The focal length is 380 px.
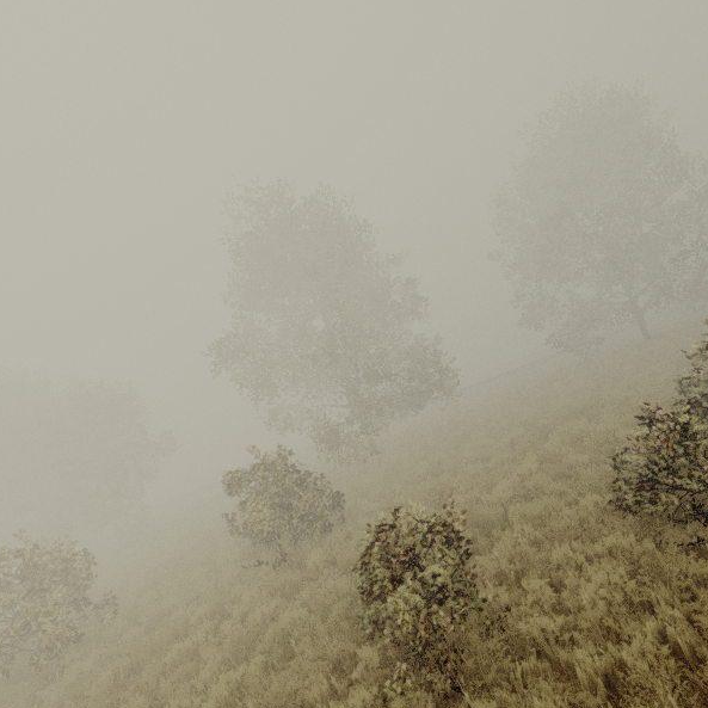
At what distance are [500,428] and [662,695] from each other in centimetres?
1533

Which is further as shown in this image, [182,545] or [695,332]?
[695,332]

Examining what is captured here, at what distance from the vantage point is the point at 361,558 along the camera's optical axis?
5.52m

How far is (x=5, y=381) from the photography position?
31582 millimetres

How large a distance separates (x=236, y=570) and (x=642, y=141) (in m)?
30.2

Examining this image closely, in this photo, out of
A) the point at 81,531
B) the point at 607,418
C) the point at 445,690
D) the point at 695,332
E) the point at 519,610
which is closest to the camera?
the point at 445,690

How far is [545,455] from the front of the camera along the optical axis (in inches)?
470

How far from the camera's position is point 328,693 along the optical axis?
5752 mm

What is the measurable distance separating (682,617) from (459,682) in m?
2.82

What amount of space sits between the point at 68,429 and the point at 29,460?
306 cm

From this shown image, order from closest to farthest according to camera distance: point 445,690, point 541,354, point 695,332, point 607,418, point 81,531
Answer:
1. point 445,690
2. point 607,418
3. point 695,332
4. point 81,531
5. point 541,354

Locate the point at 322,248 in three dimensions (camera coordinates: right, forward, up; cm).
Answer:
(-176, 2181, 603)

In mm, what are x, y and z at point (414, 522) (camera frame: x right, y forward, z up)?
(949, 5960, -2607)

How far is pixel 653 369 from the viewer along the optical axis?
18.6 m

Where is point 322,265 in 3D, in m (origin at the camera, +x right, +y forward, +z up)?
(-1.78, 22.05, 5.12)

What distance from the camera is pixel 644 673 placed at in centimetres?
395

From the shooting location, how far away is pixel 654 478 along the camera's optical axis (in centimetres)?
596

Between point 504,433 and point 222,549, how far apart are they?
12.4m

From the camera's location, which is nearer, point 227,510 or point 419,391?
point 419,391

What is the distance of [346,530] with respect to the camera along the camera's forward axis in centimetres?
1226

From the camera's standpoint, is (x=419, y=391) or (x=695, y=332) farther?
(x=695, y=332)

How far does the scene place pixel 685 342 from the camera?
21.8 m

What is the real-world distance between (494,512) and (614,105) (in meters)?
28.3
